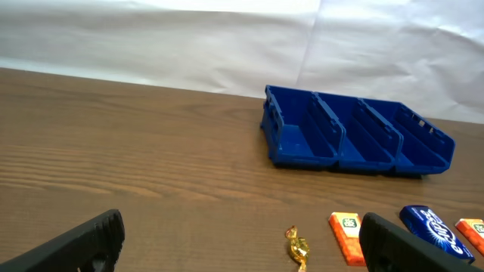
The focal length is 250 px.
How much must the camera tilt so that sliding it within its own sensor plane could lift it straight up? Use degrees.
33
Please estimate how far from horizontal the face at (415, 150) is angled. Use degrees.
86
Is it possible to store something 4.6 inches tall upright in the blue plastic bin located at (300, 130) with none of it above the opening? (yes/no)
No.
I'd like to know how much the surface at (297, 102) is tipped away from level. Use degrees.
85
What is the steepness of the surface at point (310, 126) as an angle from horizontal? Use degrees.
86
